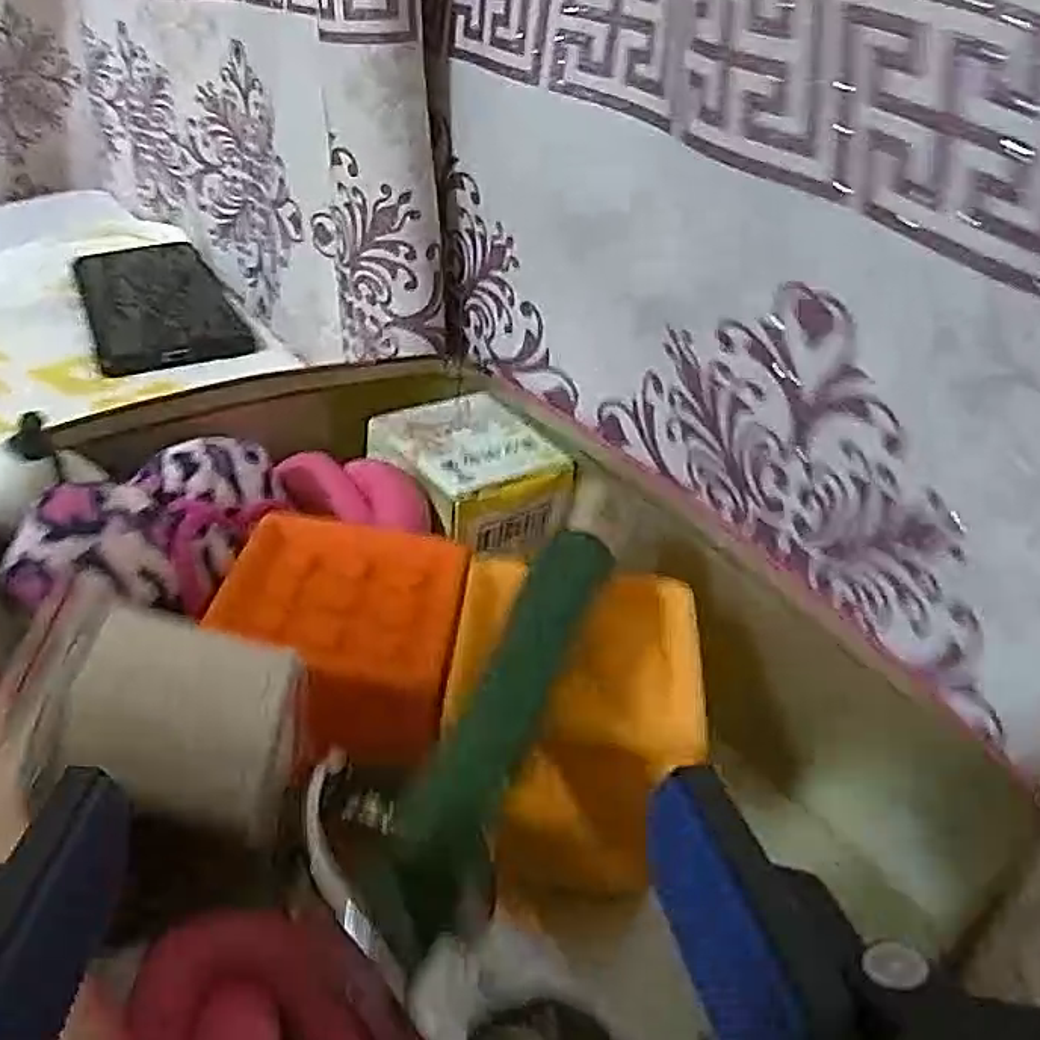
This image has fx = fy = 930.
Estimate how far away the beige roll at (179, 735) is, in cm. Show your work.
Real size: about 3.5 cm
Edge pixels: (155, 813), (211, 632)
Size in the image = sqrt((211 - 155)^2 + (813 - 632)^2) = 189 px
Depth = focal length * real size / size in the image = 930 * 3.5 / 189 = 17.2 cm
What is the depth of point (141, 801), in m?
0.16
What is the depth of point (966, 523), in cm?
16.1
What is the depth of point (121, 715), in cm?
16.0
